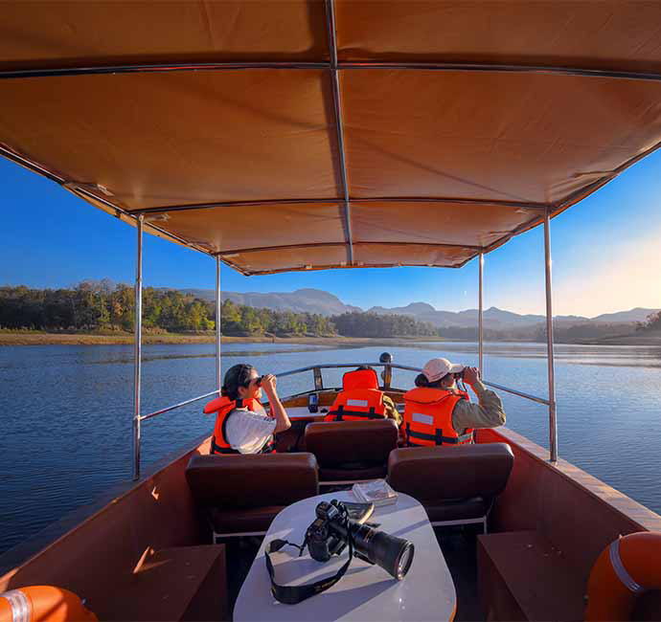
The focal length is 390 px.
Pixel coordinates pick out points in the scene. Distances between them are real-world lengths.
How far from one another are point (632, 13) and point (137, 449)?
2735 millimetres

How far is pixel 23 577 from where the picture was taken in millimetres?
1217

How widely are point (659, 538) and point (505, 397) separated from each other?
83.4ft

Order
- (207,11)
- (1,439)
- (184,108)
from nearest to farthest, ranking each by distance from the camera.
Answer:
(207,11) → (184,108) → (1,439)

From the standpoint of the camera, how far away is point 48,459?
12328 millimetres

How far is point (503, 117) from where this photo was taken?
155 centimetres

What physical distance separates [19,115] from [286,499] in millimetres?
1915

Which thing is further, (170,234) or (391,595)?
(170,234)

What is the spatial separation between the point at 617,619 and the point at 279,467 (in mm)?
1236

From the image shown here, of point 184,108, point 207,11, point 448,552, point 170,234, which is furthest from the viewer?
point 170,234

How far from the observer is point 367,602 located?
1.02m

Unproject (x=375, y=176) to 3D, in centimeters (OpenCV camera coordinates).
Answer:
(25, -75, 218)

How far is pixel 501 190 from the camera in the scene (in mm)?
2336

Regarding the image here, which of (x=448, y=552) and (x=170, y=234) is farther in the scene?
(x=170, y=234)

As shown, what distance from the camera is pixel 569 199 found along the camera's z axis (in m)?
2.42

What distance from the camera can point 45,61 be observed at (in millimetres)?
1190

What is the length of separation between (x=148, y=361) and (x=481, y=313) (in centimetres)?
4308

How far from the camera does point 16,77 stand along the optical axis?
1236 mm

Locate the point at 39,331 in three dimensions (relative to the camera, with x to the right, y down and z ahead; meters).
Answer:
(-33.02, 2.34, 44.34)

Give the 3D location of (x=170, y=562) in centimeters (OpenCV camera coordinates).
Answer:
(-69, 109, 169)

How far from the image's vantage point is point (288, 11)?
105 centimetres

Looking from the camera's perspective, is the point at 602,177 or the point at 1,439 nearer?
the point at 602,177

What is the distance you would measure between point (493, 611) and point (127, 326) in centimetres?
4487
